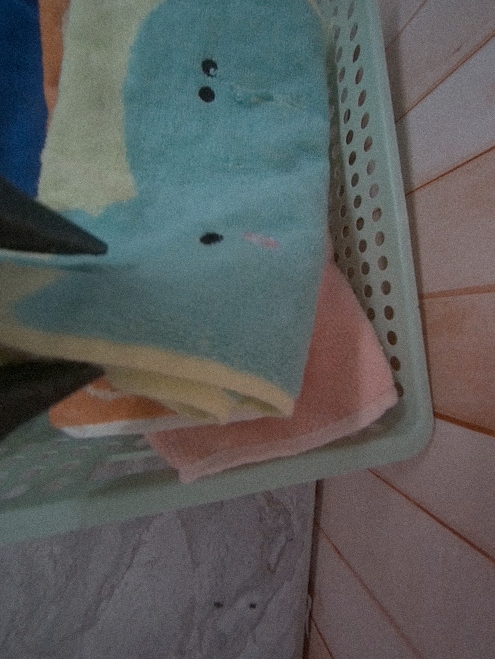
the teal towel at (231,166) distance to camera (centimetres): 14.6
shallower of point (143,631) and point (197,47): point (197,47)
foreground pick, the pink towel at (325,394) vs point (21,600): pink towel at (325,394)
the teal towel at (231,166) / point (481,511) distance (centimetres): 19.9
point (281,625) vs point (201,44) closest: point (201,44)
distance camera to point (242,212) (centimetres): 13.3
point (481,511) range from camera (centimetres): 13.0
